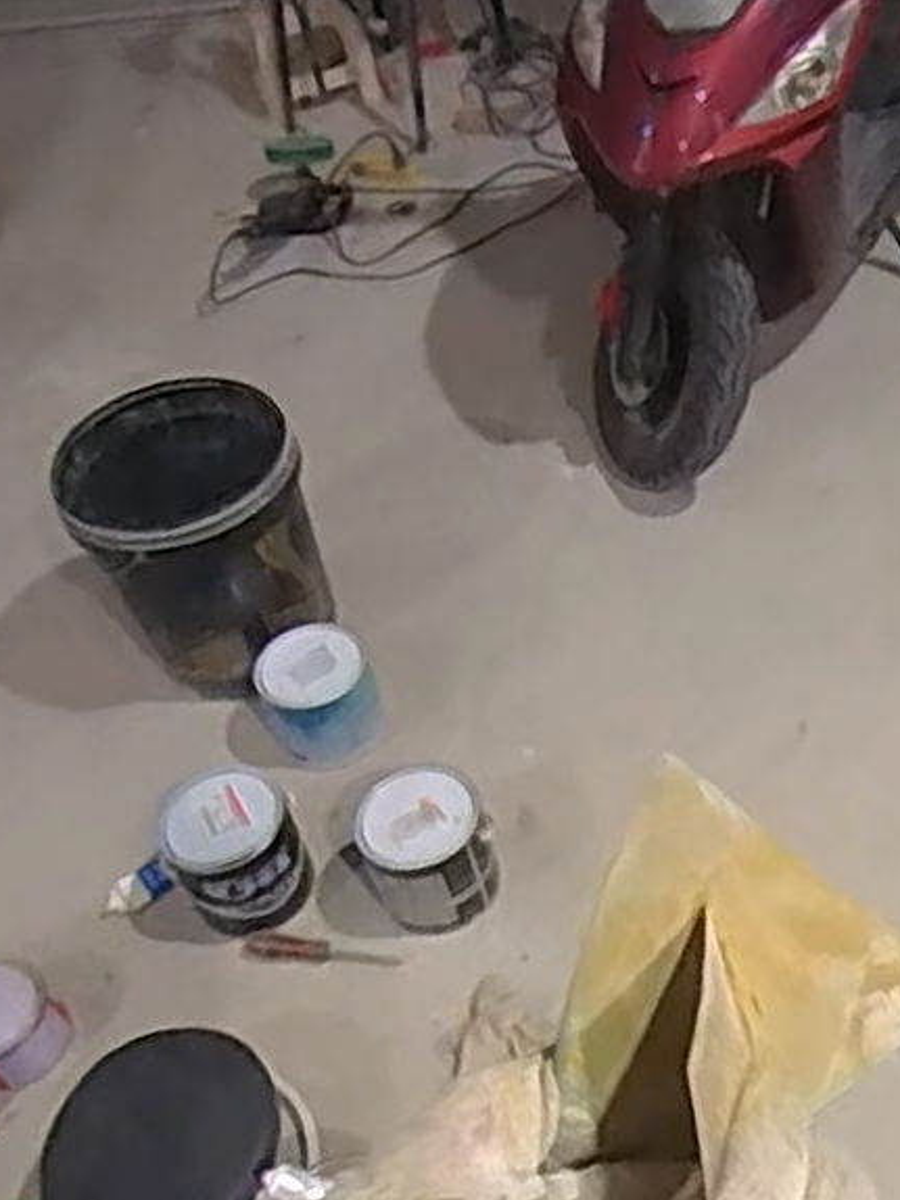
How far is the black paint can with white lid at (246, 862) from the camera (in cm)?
167.6
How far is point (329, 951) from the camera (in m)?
1.668
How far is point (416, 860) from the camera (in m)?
1.601
